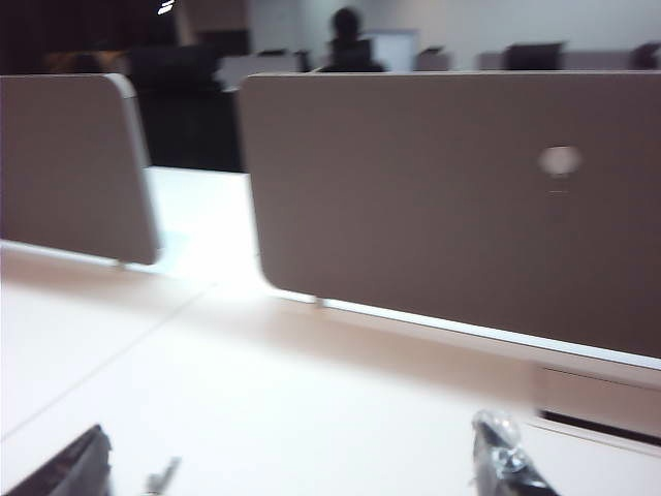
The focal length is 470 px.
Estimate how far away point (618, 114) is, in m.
0.485
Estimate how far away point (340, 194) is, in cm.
64.2
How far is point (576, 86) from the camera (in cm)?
49.1
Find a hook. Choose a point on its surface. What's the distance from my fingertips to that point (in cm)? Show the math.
Where the fingertips would meet: pixel (292, 429), depth ≈ 9.6 cm
Hook: pixel (560, 159), depth ≈ 52.1 cm
Ahead = object depth − fingertip depth = 52.1 − 9.6 = 42.5 cm
Right of the fingertips ≈ 25.6 cm
Down from the fingertips ≈ -13.3 cm
Straight-line distance = √(ahead² + right² + down²) = √(42.5² + 25.6² + (-13.3)²) = 51.4 cm
